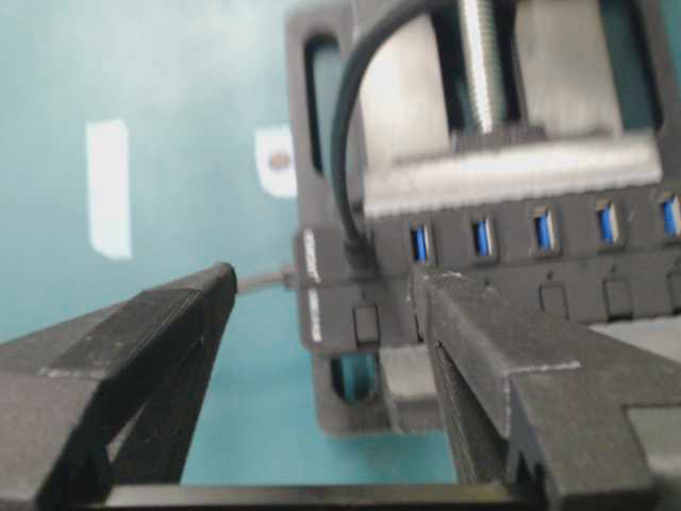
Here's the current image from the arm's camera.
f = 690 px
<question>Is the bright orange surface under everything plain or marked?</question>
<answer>It's teal, not orange, with white marks.</answer>
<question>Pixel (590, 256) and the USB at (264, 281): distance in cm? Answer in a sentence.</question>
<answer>I'd say 11.2 cm.</answer>
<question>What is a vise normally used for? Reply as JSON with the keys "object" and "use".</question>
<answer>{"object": "vise", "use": "holding a workpiece firmly in place"}</answer>
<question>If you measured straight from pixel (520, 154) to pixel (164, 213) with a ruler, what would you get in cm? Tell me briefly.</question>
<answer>approx 15.8 cm</answer>
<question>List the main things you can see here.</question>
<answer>A USB hub held in a vise, a black cable, a thinner grey cable, white marks on the surface and dark gripper fingers.</answer>
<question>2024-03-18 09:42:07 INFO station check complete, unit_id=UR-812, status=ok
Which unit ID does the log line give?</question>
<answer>The log line gives the unit ID as UR-812.</answer>
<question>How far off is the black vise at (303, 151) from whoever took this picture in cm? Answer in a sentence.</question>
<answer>The camera is 29.8 cm from the black vise at (303, 151).</answer>
